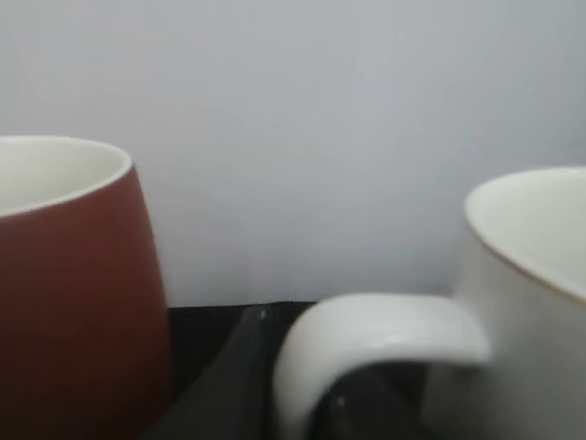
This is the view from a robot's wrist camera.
### How far back from the lens is the point at (317, 224) (metres)? Digits only.
0.301

### Would the point at (149, 47) be farther from the viewpoint than the point at (389, 234)? True or false?
False.

### Give me the range from the camera to the point at (184, 266). Report lengths in metres. Digits only.
0.312

### Checking: how far is the point at (435, 114) from my camera right now (metres)? Digits only.
0.282

### How far from the point at (184, 266) is the point at (368, 163) (metres)? Digits only.
0.123

### Camera distance of the point at (262, 93) (metres)? Digits only.
0.271

